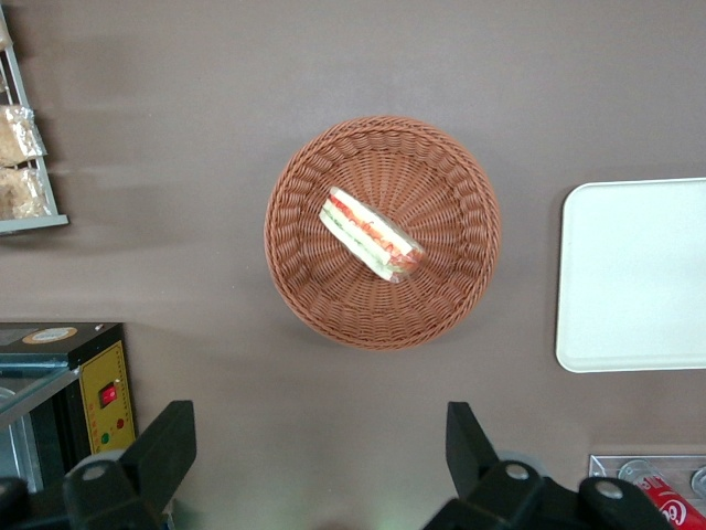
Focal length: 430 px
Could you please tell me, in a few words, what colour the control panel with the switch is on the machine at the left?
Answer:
Bright yellow
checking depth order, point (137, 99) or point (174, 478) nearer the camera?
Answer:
point (174, 478)
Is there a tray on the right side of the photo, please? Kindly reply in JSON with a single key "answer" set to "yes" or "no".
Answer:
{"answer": "yes"}
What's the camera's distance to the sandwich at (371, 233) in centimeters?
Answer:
about 49 centimeters
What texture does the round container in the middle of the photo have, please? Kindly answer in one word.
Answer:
Woven
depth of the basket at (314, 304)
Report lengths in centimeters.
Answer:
about 57 centimeters
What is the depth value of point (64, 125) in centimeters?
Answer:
about 57 centimeters
